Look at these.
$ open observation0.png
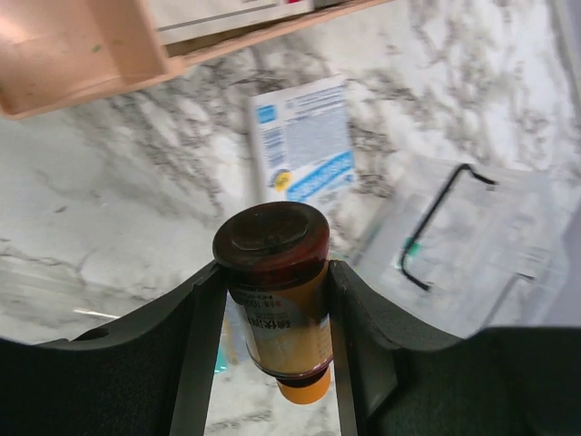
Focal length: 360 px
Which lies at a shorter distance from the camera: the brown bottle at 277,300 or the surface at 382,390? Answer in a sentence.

It looks like the surface at 382,390 is nearer.

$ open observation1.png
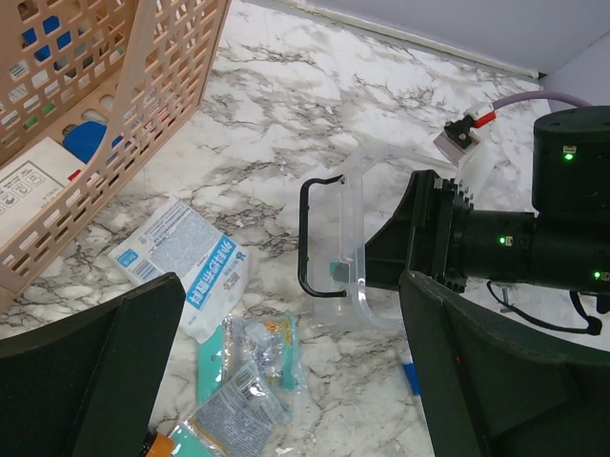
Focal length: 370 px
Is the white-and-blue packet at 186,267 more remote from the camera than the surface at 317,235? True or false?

False

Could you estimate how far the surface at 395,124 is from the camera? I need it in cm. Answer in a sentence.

That's 53.2 cm.

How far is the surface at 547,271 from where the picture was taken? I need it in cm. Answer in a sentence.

It's roughly 26.1 cm from the lens.

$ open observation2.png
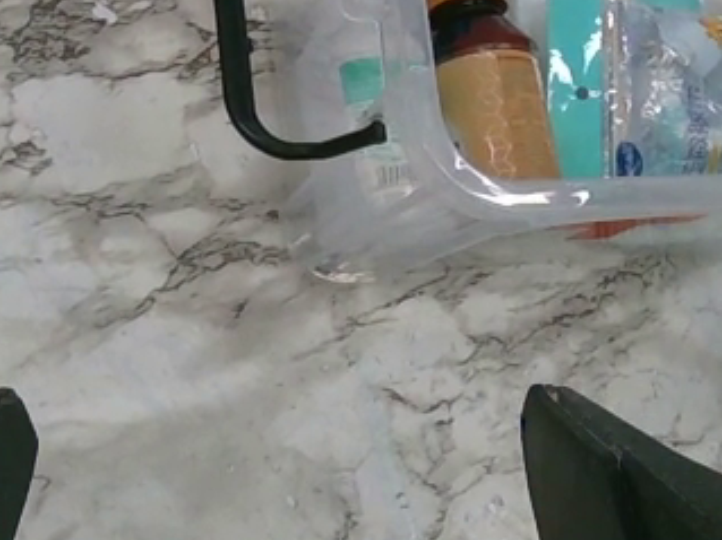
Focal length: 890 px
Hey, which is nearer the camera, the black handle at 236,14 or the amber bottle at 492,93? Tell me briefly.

The black handle, I think.

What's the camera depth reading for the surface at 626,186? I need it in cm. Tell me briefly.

21.7 cm.

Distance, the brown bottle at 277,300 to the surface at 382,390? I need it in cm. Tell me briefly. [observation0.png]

Around 6.8 cm, point to point.

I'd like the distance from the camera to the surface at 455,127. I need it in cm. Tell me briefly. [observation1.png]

About 32.2 cm from the camera.

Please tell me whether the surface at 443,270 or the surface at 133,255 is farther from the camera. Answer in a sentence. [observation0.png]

My answer is the surface at 443,270.

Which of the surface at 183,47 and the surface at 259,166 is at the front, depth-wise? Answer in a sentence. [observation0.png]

I'd say the surface at 183,47.

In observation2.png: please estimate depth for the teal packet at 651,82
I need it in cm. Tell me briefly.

Looks like 33.2 cm.

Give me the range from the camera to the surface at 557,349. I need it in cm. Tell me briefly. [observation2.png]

Close to 34.4 cm.

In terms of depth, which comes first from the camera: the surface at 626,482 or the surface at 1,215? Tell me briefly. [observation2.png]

The surface at 626,482, it seems.

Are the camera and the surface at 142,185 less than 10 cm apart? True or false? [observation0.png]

False

